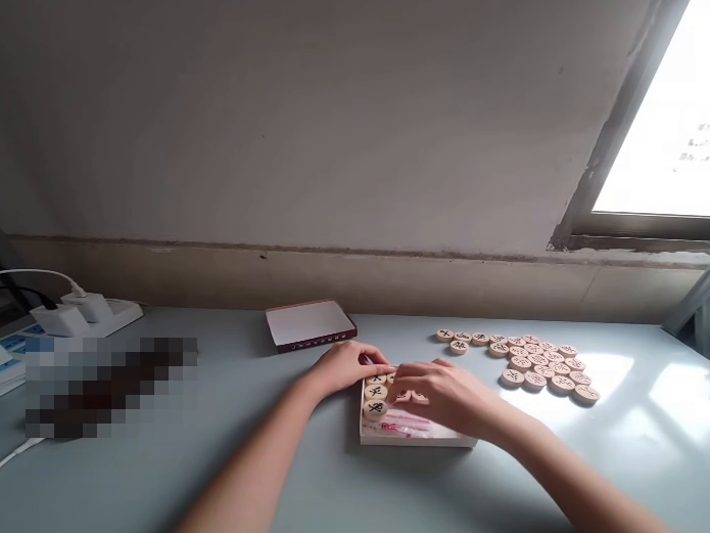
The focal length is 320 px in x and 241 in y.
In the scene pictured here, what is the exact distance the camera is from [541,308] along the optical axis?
59.6 centimetres

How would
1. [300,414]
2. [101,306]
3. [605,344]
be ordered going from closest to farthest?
1. [300,414]
2. [101,306]
3. [605,344]

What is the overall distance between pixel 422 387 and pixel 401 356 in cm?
14.1

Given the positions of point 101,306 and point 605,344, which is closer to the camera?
point 101,306

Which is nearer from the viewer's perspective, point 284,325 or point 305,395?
point 305,395

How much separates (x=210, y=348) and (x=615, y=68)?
727mm

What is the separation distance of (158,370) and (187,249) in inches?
11.57

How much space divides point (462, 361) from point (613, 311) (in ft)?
1.21

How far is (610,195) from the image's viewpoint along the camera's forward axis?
16.505 feet

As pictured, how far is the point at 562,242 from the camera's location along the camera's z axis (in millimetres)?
541

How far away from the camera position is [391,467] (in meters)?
0.29

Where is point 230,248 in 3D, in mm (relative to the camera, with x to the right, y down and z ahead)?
(-230, -44, 608)

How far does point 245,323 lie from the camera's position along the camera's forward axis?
52.8 centimetres

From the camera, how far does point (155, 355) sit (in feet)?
1.44

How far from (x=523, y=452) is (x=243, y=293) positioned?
1.867ft

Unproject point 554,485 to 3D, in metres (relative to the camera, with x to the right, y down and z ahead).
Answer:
(0.155, 0.226, 0.230)

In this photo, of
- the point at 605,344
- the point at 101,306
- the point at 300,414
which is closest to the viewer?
the point at 300,414

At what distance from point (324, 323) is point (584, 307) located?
1.609ft

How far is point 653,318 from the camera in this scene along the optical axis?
56.0 centimetres

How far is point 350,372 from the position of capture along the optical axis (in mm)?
353

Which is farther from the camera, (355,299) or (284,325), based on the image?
(355,299)

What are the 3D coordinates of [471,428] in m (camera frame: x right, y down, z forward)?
(0.105, 0.193, 0.274)

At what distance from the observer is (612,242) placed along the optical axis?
53.9 cm
